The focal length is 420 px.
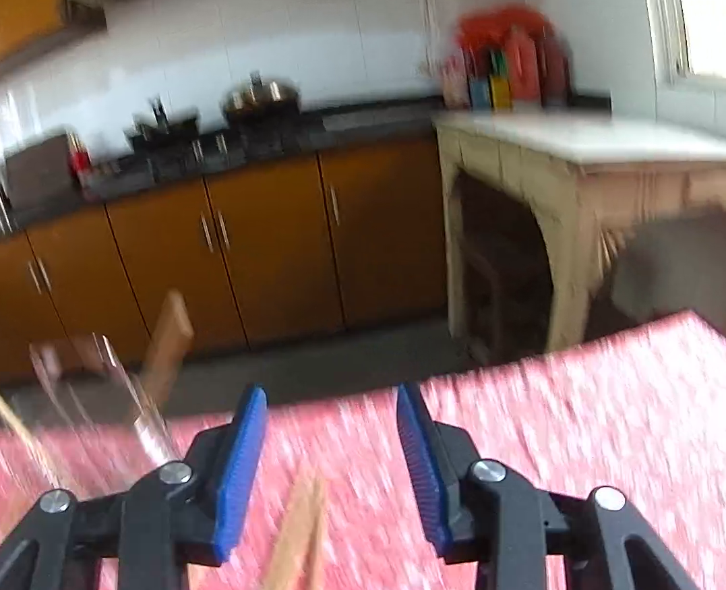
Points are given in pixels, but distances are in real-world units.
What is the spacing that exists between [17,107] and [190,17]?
97.0 cm

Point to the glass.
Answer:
[98, 414]

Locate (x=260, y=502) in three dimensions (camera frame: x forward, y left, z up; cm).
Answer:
(30.7, 8.3, -17.4)

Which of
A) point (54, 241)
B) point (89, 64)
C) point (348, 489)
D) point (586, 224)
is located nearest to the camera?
point (348, 489)

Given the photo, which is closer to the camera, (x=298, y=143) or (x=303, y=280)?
(x=298, y=143)

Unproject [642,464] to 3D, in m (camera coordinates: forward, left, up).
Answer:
(0.284, -0.251, -0.148)

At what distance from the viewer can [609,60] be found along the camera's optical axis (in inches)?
46.49

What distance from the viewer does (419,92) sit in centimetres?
167.8

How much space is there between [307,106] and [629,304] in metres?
1.57

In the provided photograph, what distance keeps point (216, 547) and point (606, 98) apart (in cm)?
172.7

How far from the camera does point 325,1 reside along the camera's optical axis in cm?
143.1

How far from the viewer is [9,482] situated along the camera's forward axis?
0.30 metres

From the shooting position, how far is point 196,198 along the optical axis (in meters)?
1.20

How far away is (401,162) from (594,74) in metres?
0.93

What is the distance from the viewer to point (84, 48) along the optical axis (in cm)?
129.1

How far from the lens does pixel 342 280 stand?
1.43 m

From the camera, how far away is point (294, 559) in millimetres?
259

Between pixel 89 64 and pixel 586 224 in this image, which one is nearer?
pixel 586 224
